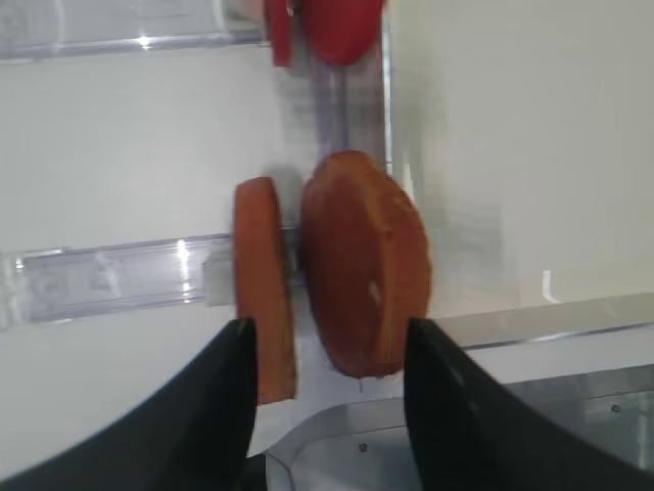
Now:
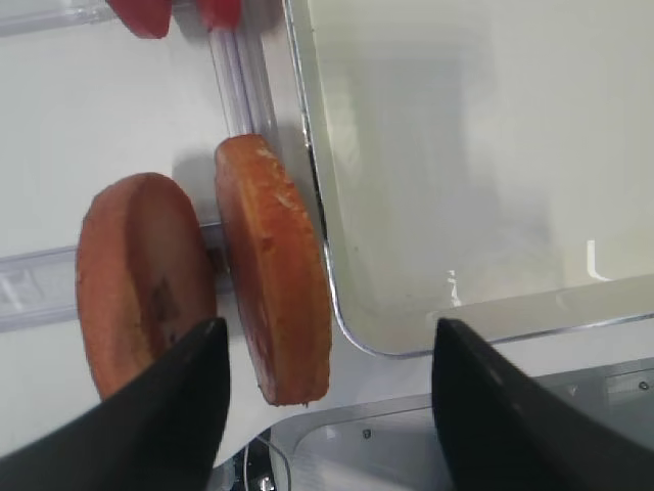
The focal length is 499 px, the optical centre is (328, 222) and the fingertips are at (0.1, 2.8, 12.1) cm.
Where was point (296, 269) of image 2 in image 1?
[411, 257]
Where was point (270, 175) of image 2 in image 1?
[386, 183]
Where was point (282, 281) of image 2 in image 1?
[400, 265]
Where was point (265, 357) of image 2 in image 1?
[361, 336]
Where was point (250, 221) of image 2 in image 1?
[375, 217]
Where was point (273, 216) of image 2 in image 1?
[393, 215]
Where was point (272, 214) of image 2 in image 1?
[393, 213]
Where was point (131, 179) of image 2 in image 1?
[259, 180]
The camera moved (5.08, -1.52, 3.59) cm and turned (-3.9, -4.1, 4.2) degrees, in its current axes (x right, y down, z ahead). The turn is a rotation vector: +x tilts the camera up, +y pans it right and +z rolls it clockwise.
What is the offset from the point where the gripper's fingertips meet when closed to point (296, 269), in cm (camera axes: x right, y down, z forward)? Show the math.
Match in image 1: (411, 257)
Lens distortion: small
Corrected for the turn = (411, 257) rotated by (3.9, 4.1, -4.2) degrees = (449, 216)
Shift in x = 449 - 296 = 153 px
Pixels from centre = 449 - 328 = 121 px
Depth = (focal length * move right - pixels from centre * move ahead) / shift = (499 * 5.08 - 121 * 3.59) / 153 = (2534.92 - 434.39) / 153 = 2100.53 / 153 = 13.7 cm
Right of the camera = (x - centre x) * depth / focal length = (296 - 328) * 13.7 / 499 = -0.9 cm
Down from the camera = (y - centre y) * depth / focal length = (269 - 222) * 13.7 / 499 = 1.3 cm
Offset = (right, down, depth) - fingertips = (-0.9, 1.3, 13.7) - (0.1, 2.8, 12.1) = (-1.0, -1.5, 1.6) cm
If I closed now, would that point be between the fingertips? no
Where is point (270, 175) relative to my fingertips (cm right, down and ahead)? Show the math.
Match in image 1: (386, 183)
Lens distortion: small
Corrected for the turn = (386, 183) rotated by (3.9, 4.1, -4.2) degrees = (419, 142)
Shift in x = 419 - 270 = 149 px
Pixels from centre = 419 - 328 = 91 px
Depth = (focal length * move right - pixels from centre * move ahead) / shift = (499 * 5.08 - 91 * 3.59) / 149 = (2534.92 - 326.69) / 149 = 2208.23 / 149 = 14.8 cm
Right of the camera = (x - centre x) * depth / focal length = (270 - 328) * 14.8 / 499 = -1.7 cm
Down from the camera = (y - centre y) * depth / focal length = (175 - 222) * 14.8 / 499 = -1.4 cm
Offset = (right, down, depth) - fingertips = (-1.7, -1.4, 14.8) - (0.1, 2.8, 12.1) = (-1.8, -4.2, 2.7) cm
If I closed now, would that point be between the fingertips? no
